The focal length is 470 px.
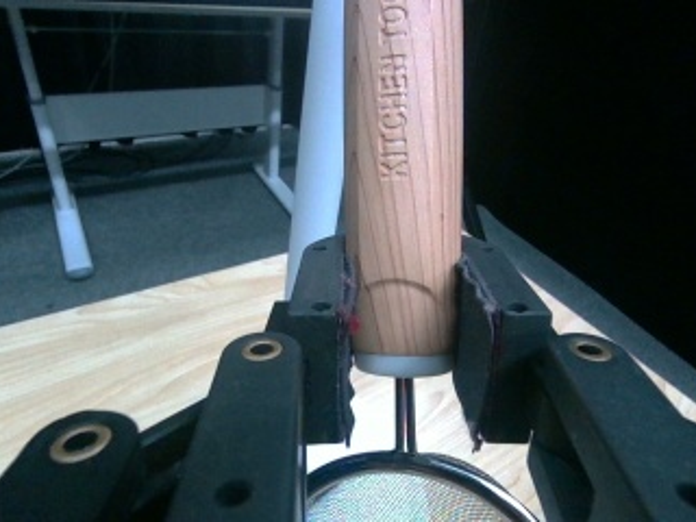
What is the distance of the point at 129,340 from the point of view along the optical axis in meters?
0.431

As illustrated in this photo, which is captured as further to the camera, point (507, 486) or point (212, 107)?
point (212, 107)

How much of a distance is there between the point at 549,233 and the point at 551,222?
0.146ft

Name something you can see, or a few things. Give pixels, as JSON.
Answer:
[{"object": "mesh bowl", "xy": [399, 501]}]

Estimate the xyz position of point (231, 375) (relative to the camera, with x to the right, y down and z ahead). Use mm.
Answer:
(-16, 16, 66)

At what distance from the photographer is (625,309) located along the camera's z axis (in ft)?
4.725

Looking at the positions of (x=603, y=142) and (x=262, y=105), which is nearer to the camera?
(x=603, y=142)

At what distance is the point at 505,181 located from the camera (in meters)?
1.651

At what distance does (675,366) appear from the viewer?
1343mm

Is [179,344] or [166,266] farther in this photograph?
[166,266]

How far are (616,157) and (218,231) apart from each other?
4.066ft

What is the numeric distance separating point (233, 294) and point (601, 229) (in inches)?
50.54

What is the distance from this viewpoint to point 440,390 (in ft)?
1.427

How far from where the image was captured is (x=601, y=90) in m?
1.267

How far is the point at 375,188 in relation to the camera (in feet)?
0.308

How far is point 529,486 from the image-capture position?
368 mm

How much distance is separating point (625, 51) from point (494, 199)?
0.642 metres

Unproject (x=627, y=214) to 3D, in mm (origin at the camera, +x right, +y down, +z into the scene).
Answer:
(795, -133, 1325)
